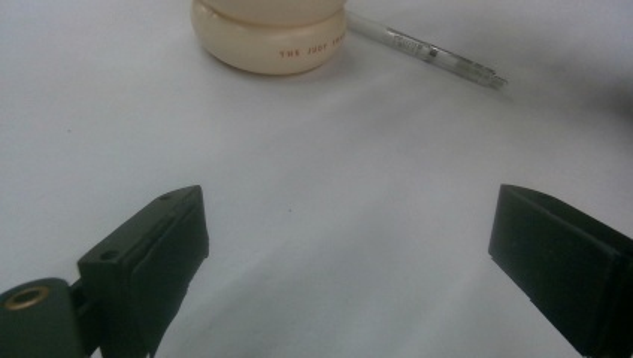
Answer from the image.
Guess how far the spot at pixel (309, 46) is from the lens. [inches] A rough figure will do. 8
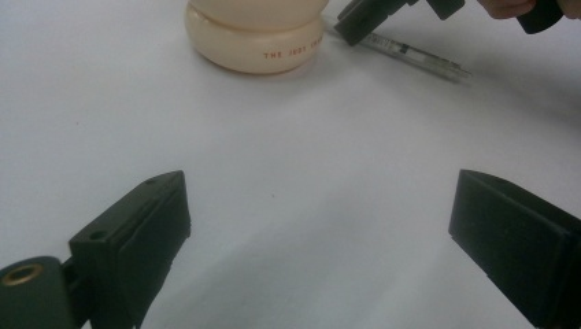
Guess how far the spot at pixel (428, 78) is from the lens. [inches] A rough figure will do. 9
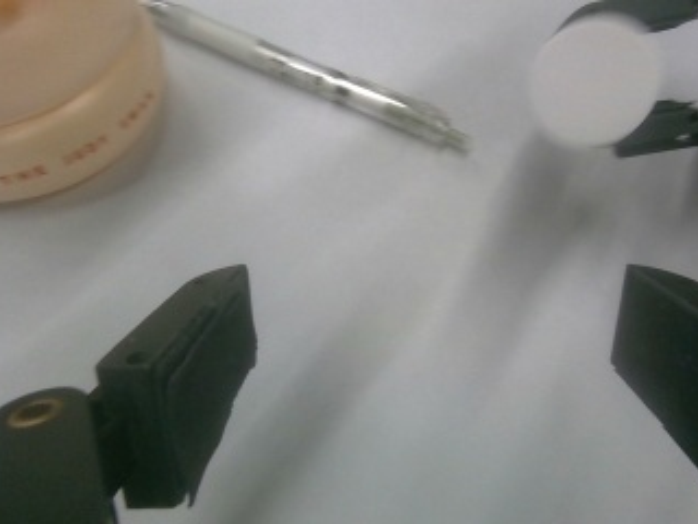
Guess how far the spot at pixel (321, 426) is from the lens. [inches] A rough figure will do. 6
